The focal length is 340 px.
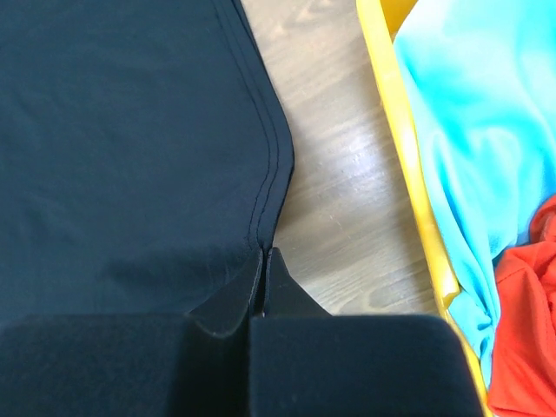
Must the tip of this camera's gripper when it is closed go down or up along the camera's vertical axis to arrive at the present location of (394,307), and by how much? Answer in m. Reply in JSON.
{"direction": "down", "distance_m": 0.051}

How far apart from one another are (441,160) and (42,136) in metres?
0.338

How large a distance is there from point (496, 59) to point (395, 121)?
57 mm

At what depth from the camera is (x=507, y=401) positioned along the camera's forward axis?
0.173 m

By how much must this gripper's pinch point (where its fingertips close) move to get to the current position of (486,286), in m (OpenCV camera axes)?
(0.111, 0.019, 0.022)

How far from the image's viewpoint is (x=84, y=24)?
0.982 feet

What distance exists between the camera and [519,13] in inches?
6.79

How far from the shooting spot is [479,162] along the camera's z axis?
19.6cm

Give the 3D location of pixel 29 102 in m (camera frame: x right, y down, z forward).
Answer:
(-0.236, -0.101, 0.317)

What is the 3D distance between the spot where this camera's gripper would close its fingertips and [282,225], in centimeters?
11.3

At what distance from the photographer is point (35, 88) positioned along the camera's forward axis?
1.034 ft

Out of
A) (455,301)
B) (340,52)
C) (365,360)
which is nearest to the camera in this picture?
(365,360)

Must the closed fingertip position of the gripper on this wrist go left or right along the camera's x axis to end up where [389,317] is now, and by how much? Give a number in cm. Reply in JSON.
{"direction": "right", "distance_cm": 1.7}

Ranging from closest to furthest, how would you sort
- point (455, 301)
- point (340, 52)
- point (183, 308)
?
point (455, 301), point (340, 52), point (183, 308)

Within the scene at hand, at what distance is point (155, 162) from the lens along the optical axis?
286mm

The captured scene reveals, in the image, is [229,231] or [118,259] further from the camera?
[118,259]

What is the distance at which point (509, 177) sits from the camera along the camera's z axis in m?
0.189

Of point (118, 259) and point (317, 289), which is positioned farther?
point (118, 259)

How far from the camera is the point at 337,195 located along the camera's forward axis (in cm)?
25.1

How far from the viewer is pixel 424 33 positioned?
18.0cm

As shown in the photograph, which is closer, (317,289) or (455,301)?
(455,301)

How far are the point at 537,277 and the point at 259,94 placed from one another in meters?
0.216

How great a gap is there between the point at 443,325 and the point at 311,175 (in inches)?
8.86

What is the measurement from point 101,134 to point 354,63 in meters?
0.222

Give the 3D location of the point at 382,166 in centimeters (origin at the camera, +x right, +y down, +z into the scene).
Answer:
(7.3, -3.1, 24.3)

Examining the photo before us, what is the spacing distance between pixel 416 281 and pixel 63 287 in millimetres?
307

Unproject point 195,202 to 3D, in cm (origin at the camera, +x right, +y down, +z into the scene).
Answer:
(-7.0, -0.6, 27.8)
